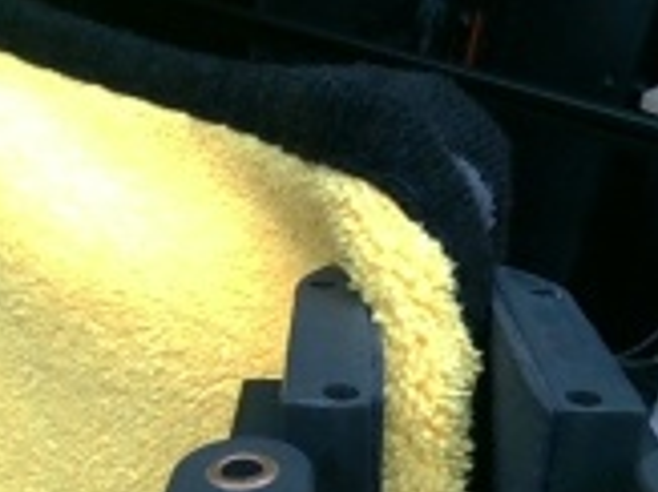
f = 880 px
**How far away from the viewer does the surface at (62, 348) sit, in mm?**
129 mm

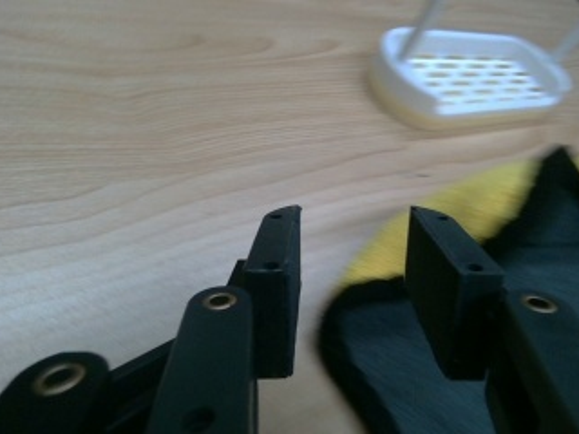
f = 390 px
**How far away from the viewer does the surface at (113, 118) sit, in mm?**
176 mm

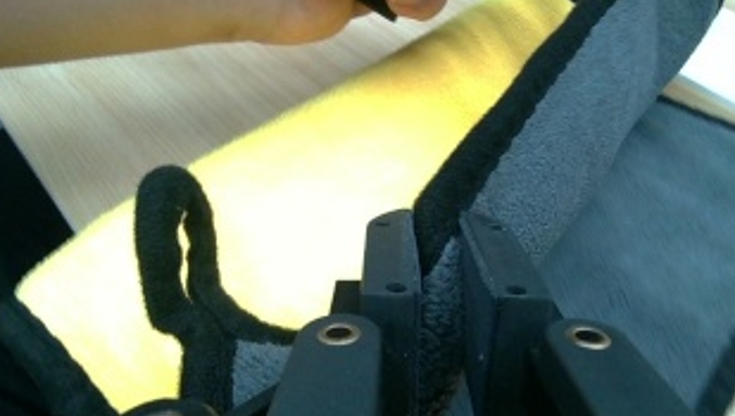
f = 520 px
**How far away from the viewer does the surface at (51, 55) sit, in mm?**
153 mm

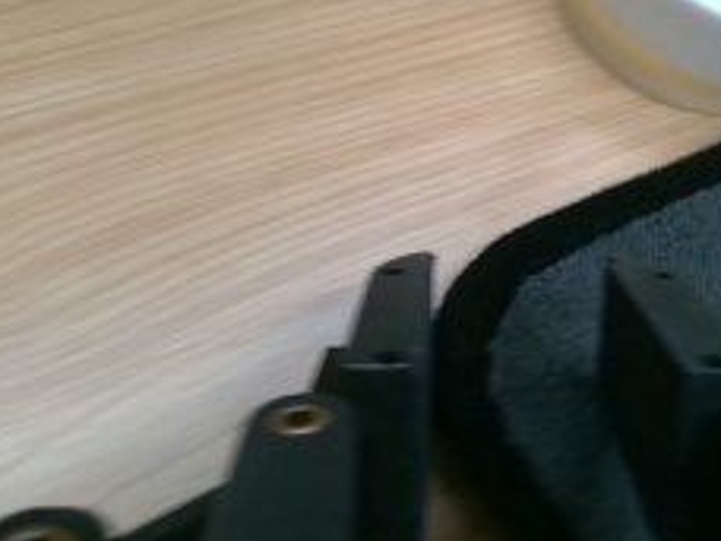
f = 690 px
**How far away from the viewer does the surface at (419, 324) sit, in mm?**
80 mm

